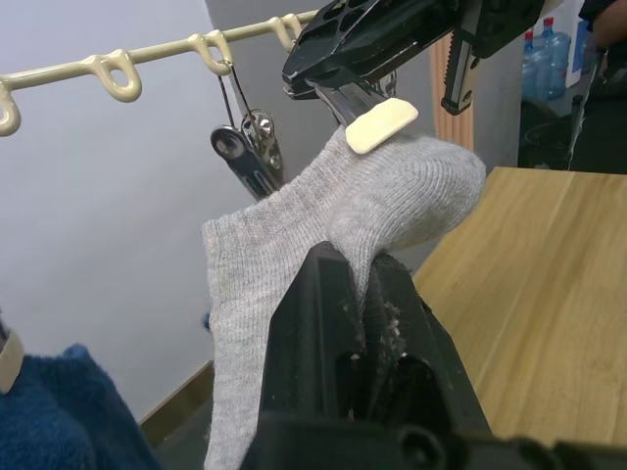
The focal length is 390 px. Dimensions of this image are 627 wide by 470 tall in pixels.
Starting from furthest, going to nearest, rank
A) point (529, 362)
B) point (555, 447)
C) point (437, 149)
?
point (529, 362), point (437, 149), point (555, 447)

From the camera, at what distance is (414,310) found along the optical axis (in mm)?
70

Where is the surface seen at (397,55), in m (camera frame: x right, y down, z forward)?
(0.035, -0.069, 0.148)

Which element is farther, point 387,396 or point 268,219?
point 268,219

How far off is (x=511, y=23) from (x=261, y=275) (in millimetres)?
138

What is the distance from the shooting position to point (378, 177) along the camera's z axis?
0.10m

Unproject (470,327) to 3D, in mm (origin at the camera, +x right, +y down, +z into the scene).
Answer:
(145, 84, 338)

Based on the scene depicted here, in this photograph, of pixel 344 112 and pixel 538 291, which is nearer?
pixel 344 112

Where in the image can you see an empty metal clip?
(257, 147)

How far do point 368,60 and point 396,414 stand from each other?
4.93 inches

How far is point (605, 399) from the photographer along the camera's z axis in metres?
0.25

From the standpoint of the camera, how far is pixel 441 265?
0.41 m

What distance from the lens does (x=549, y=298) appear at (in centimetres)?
32.9

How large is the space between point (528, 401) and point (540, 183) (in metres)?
0.29

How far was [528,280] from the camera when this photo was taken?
1.158 feet

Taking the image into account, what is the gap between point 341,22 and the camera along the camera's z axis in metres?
0.14

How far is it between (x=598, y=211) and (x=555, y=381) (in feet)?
0.68

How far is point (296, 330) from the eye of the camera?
0.07m
